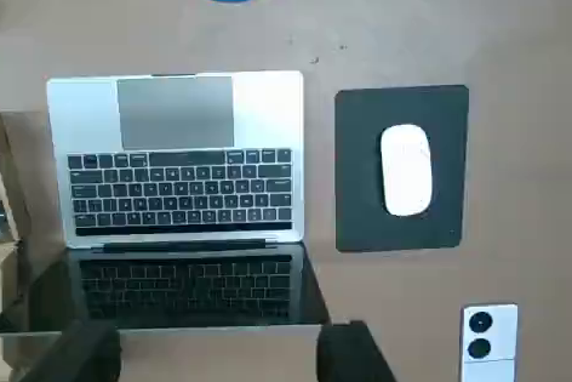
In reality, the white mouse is 5.6 cm wide.
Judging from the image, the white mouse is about 11.1 cm long.
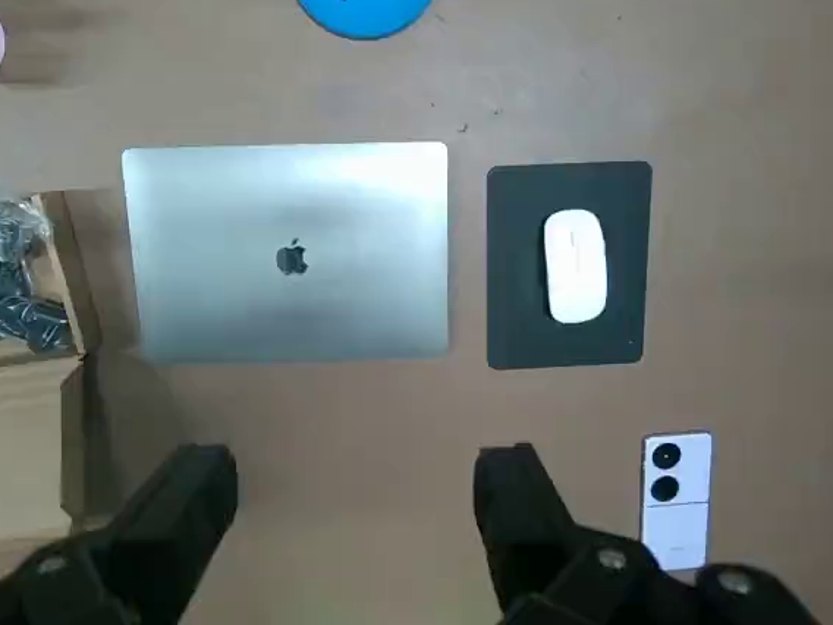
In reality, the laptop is 21.2 cm wide.
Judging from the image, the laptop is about 30.5 cm long.
